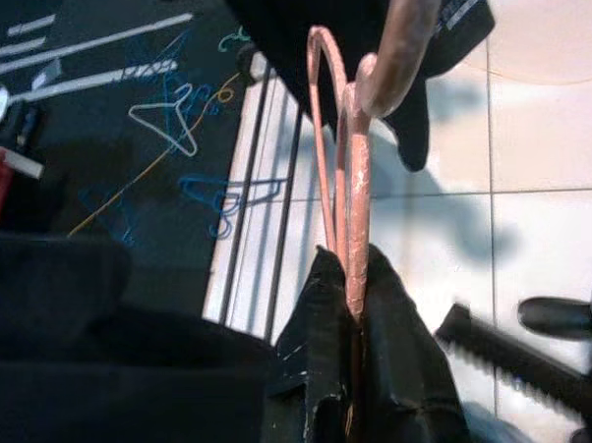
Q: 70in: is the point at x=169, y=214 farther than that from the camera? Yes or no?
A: no
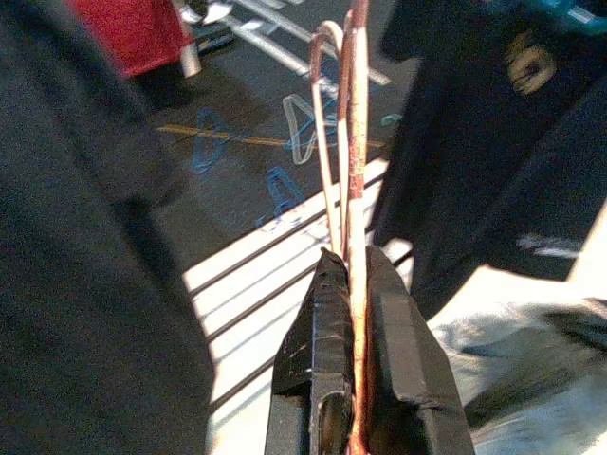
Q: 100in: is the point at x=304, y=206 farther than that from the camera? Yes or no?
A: no
